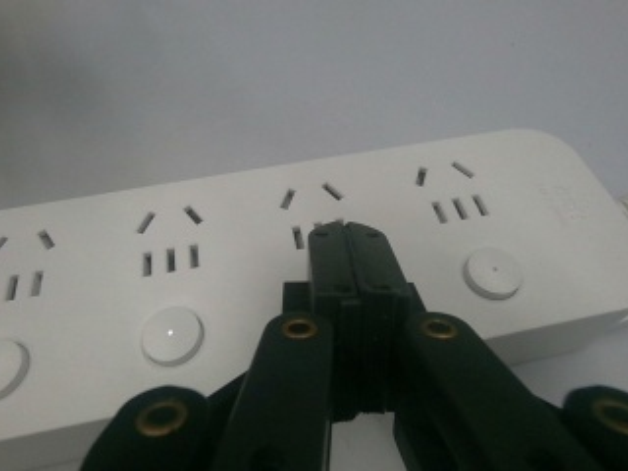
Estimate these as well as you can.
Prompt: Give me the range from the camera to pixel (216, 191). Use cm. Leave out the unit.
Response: 13.1

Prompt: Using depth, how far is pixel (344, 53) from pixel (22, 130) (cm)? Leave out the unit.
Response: 16.0

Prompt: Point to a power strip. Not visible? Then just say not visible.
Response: (177, 265)

